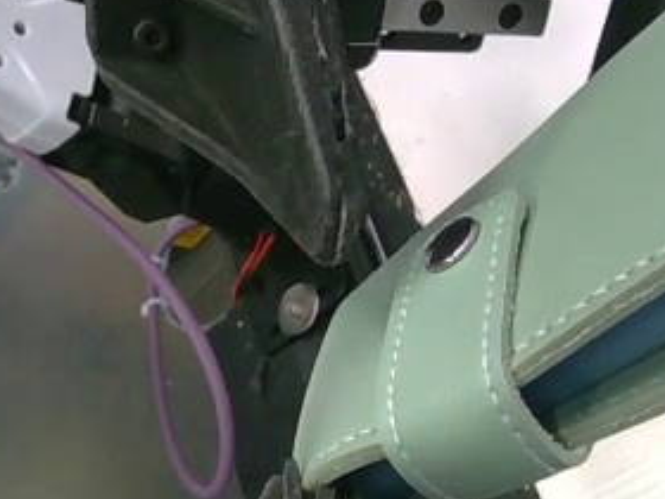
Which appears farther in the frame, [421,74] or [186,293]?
[186,293]

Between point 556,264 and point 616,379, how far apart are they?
0.053ft

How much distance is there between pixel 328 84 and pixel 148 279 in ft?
1.66

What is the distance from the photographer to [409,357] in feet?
0.41

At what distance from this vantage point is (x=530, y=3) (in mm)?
220

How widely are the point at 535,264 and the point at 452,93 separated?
0.39 m

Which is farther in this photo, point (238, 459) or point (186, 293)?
point (186, 293)

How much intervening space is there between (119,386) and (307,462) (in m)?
0.50

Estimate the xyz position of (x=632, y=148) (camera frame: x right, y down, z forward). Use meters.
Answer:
(0.035, -0.012, 0.111)

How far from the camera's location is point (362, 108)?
537mm

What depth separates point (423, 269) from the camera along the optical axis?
134 millimetres

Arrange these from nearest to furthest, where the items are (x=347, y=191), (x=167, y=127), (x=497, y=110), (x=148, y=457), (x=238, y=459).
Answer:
(x=347, y=191) < (x=167, y=127) < (x=497, y=110) < (x=238, y=459) < (x=148, y=457)

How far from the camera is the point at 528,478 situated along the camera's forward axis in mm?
115

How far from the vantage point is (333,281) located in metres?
0.50

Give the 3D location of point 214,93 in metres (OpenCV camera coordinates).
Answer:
(-0.020, -0.027, 0.168)

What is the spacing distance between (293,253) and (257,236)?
0.03 metres

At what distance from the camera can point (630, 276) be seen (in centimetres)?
10.0

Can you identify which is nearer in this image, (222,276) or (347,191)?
(347,191)

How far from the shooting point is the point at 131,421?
592 mm

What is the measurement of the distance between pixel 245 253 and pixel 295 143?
0.42 metres

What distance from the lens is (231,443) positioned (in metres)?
0.51

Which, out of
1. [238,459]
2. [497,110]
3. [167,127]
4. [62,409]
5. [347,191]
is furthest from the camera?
[62,409]

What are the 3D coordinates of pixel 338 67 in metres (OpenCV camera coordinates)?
(0.001, -0.025, 0.135)
